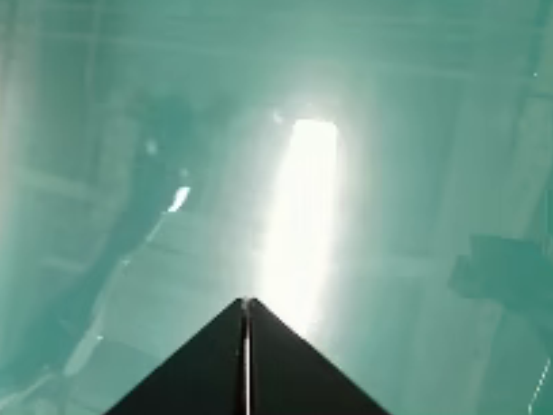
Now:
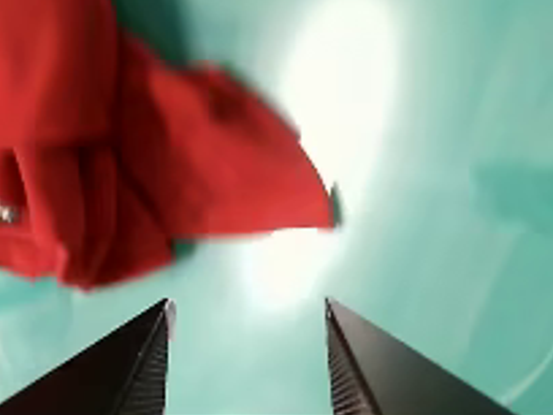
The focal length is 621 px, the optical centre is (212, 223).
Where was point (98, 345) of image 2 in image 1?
on the gripper
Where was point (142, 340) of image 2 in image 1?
on the gripper
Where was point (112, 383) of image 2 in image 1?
on the gripper
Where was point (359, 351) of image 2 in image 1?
on the gripper
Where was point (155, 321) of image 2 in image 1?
on the gripper
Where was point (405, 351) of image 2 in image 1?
on the gripper
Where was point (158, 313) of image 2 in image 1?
on the gripper
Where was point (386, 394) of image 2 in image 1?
on the gripper
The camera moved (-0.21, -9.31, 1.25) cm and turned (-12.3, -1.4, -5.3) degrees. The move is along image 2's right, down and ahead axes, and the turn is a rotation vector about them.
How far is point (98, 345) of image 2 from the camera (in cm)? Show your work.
Match in image 1: it moves with the camera, so can't triangulate
Depth by eye ≈ 13.6 cm
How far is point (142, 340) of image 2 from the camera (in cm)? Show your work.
Match in image 1: it moves with the camera, so can't triangulate
Depth by eye ≈ 14.0 cm
